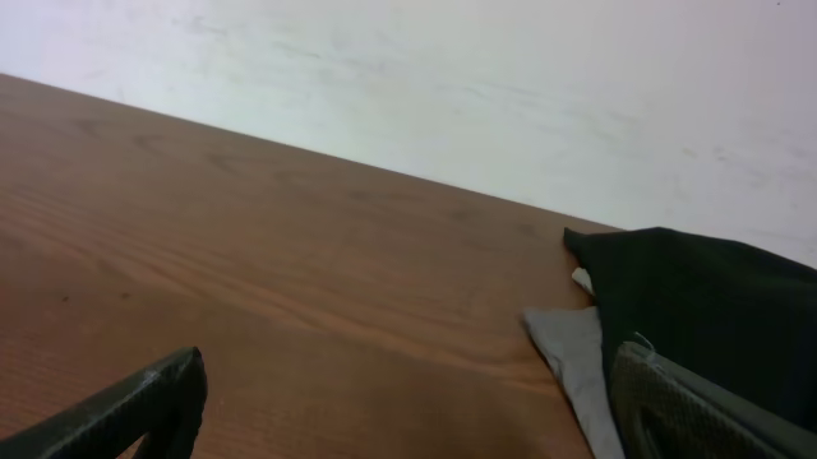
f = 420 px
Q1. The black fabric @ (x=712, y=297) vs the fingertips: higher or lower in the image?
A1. higher

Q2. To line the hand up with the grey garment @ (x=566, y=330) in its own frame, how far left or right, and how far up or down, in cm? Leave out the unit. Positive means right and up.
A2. +13.8, -15.8

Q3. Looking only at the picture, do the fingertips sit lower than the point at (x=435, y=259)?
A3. yes

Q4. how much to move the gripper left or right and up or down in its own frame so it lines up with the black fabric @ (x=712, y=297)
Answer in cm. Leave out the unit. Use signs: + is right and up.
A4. +28.3, -14.5

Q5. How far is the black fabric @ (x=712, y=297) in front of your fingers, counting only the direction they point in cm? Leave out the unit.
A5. 24.8

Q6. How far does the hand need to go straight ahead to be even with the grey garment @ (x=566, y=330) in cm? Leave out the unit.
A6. 21.7

